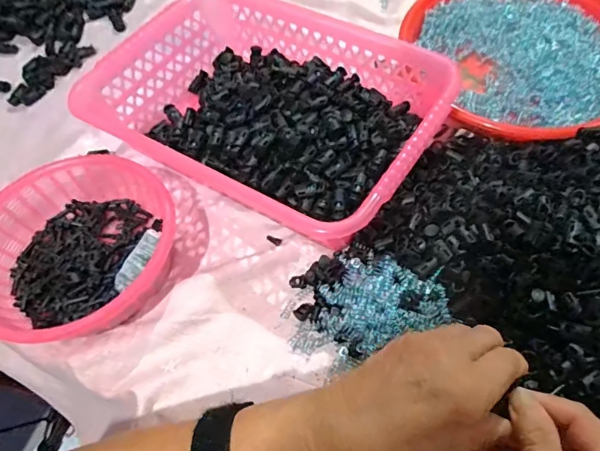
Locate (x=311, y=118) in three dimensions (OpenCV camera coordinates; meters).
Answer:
(0.013, -0.097, 0.432)

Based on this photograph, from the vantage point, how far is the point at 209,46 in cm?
53.5

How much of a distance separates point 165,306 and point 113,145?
0.214m

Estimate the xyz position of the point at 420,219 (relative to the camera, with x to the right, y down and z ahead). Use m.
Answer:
(0.102, -0.004, 0.373)

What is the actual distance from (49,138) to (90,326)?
0.259 m

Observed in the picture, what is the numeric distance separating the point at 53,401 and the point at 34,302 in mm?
149

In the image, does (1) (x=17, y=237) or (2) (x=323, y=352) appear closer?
(2) (x=323, y=352)

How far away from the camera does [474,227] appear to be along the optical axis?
34.8 centimetres

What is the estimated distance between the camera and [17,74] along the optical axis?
0.583 m

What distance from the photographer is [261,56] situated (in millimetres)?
518

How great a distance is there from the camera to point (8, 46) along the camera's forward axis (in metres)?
0.629

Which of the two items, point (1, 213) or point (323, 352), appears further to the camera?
point (1, 213)

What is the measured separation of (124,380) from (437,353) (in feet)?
0.843

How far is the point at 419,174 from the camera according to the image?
40.5cm

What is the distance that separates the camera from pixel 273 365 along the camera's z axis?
35.1 cm

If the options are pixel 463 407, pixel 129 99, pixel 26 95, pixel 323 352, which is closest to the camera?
pixel 463 407

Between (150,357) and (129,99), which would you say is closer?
(150,357)

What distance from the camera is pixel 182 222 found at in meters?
0.442

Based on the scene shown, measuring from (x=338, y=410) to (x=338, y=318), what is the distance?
0.401ft

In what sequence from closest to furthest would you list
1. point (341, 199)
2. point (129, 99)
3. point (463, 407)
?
1. point (463, 407)
2. point (341, 199)
3. point (129, 99)

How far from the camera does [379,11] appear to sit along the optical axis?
57.6 cm

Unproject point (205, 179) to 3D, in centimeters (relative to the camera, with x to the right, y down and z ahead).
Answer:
(-8.6, -4.0, 44.4)

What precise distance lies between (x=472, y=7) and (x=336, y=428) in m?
0.497
